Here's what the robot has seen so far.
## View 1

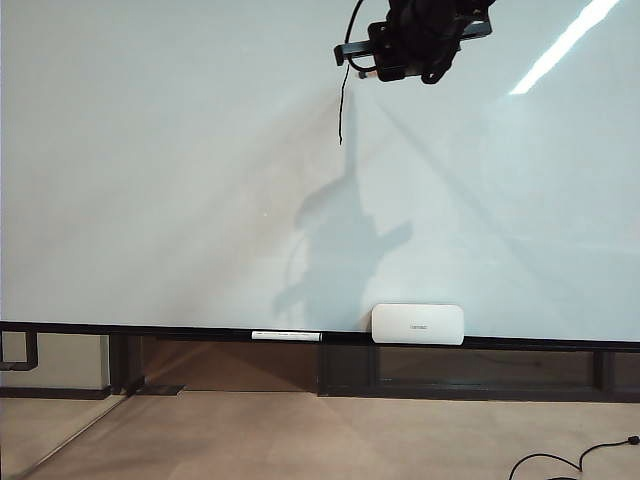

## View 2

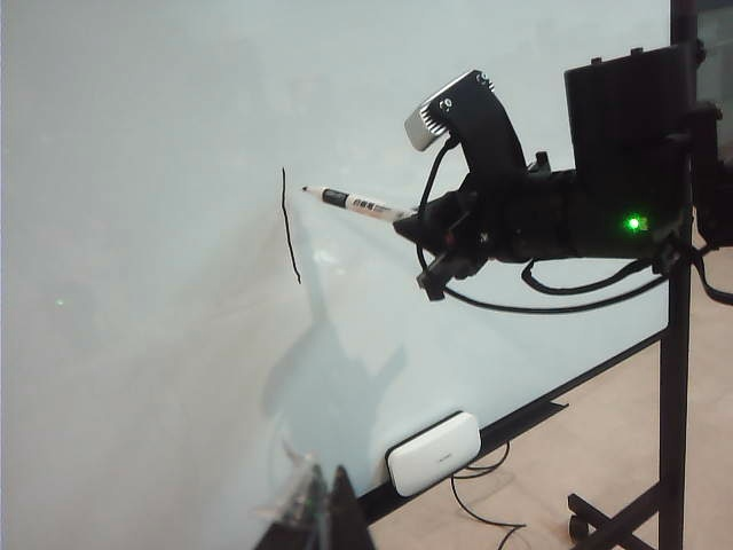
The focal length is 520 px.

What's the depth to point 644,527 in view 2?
around 129.3 centimetres
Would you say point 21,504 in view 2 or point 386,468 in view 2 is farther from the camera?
point 386,468 in view 2
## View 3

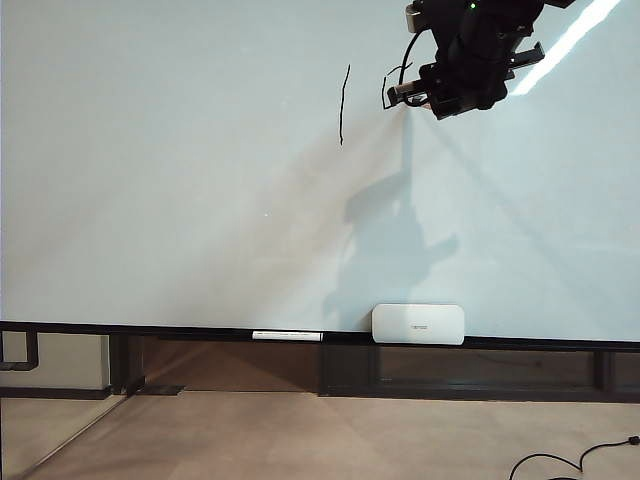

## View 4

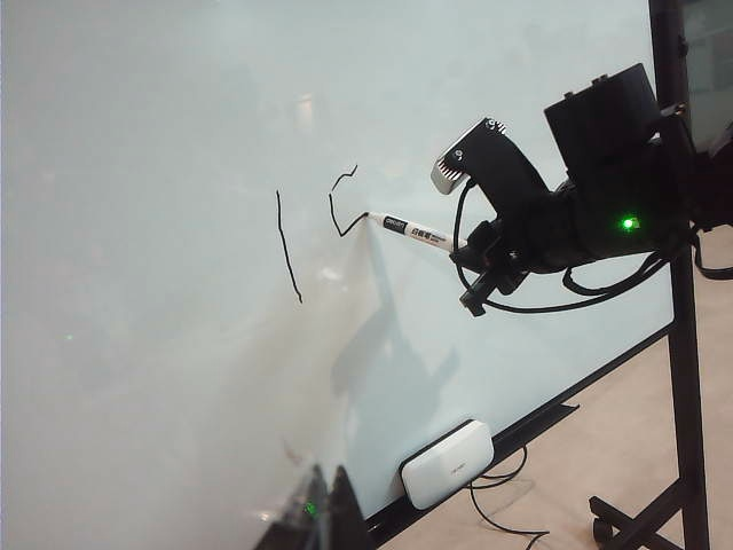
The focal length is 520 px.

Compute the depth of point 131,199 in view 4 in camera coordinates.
around 45.2 centimetres
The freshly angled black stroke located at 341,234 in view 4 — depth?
around 55.3 centimetres
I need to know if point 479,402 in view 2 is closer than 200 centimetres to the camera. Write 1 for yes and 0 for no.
1
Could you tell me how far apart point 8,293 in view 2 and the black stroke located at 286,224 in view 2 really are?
around 23.7 centimetres
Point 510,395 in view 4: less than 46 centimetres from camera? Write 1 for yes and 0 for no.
0
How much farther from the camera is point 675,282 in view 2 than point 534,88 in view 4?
20.0 centimetres
